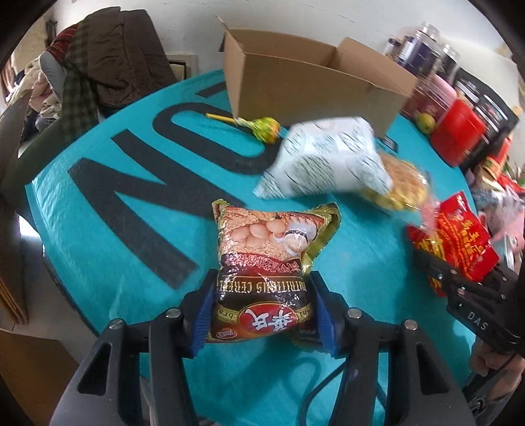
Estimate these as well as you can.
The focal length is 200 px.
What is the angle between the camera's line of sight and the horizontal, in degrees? 57
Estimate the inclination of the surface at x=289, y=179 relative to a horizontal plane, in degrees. 73
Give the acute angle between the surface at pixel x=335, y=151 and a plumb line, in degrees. 70
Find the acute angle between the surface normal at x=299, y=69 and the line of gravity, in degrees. 86
